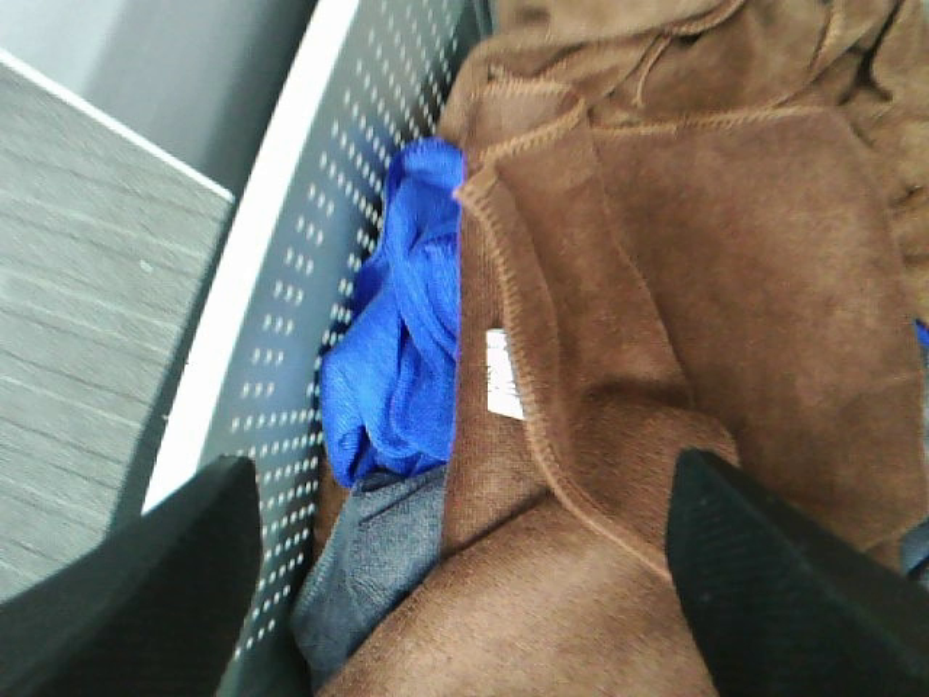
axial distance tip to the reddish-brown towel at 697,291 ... 14.1 cm
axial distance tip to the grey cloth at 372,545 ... 10.9 cm
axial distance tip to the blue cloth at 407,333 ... 15.3 cm
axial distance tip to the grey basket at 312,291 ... 12.5 cm
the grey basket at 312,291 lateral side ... left
